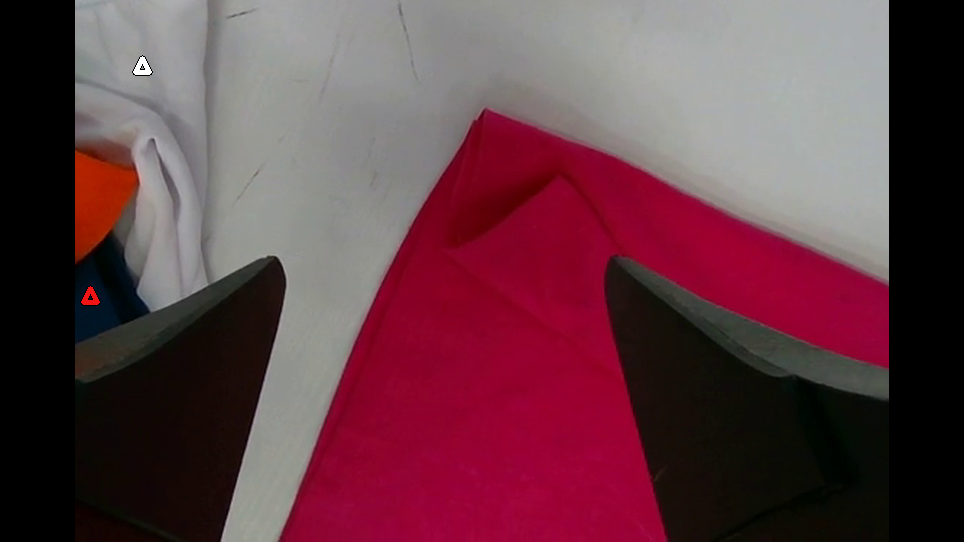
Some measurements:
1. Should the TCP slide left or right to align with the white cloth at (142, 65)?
Left.
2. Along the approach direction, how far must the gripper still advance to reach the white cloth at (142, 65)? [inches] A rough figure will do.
5 inches.
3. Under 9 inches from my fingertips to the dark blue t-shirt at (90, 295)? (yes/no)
Yes.
